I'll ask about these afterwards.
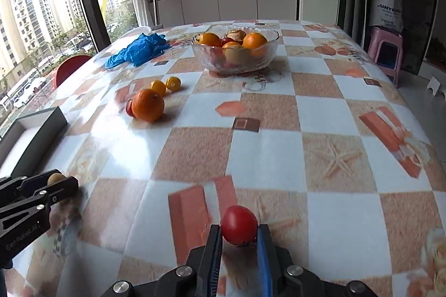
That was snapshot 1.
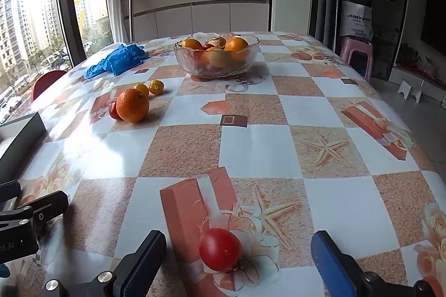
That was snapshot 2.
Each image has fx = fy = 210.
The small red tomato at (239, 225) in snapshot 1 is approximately 21 millimetres in width.
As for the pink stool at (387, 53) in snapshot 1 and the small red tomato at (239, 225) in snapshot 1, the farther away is the pink stool.
